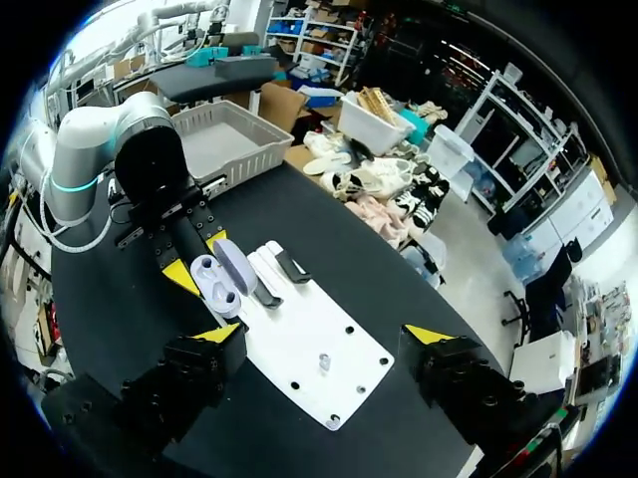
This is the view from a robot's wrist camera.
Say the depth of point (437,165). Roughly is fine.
Approximately 114 cm.

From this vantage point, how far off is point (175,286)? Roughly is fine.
Roughly 28 cm from the viewpoint.

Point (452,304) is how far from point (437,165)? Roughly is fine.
About 103 cm.

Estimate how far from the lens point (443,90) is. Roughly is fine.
Its depth is about 216 cm.

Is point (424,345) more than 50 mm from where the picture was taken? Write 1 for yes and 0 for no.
1

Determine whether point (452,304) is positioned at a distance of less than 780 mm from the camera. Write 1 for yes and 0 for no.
0

